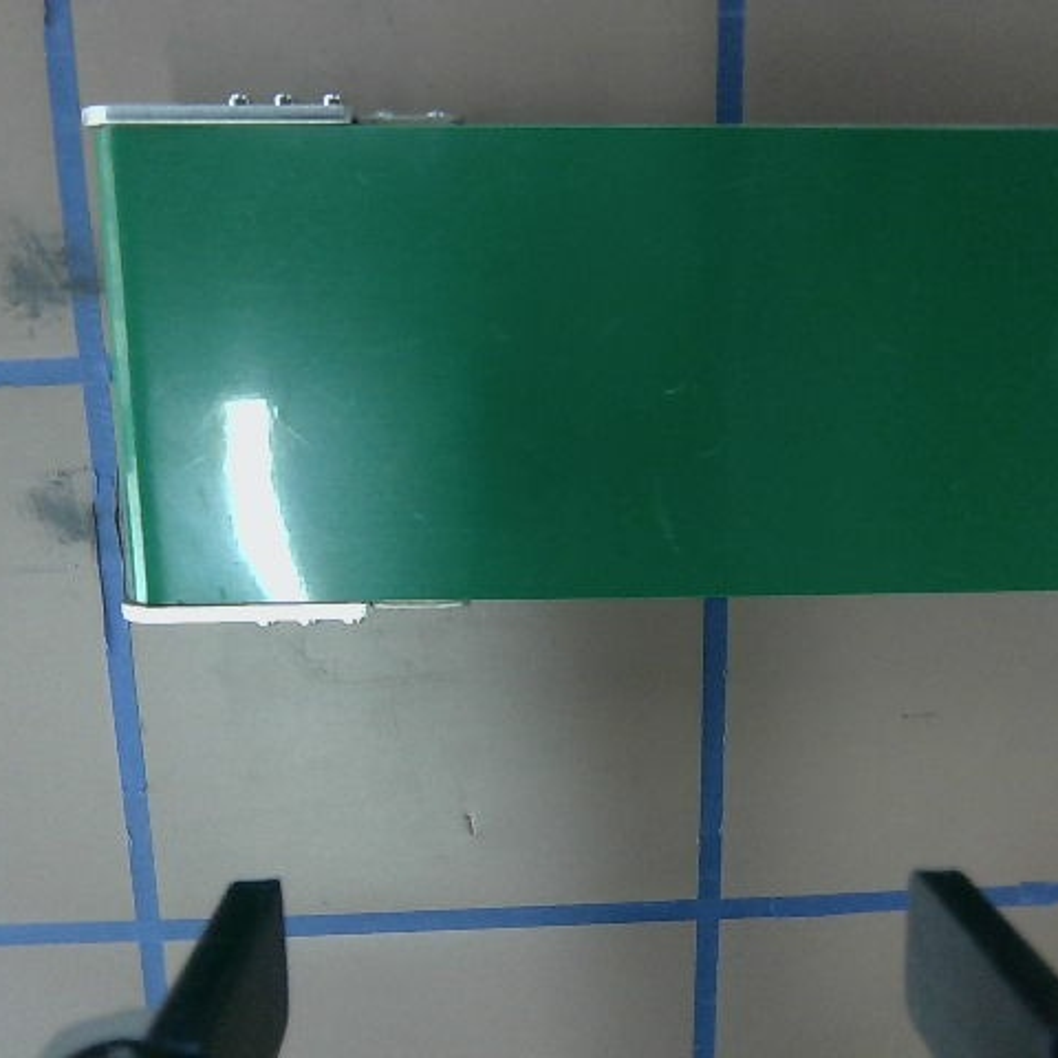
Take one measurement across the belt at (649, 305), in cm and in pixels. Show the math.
Actual span ≈ 15.0 cm
Opposite edges: (649, 128), (649, 596)
Apparent span = 596 - 128 = 468 px
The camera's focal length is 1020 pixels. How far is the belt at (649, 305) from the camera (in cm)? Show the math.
Depth = focal length × actual span / apparent span = 1020 × 15.0 / 468 = 32.7 cm
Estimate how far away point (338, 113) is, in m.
0.312
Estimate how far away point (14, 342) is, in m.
0.387
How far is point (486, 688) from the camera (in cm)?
42.2
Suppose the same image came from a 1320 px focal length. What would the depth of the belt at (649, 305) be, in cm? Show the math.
Depth = focal length × actual span / apparent span = 1320 × 15.0 / 468 = 42.3 cm
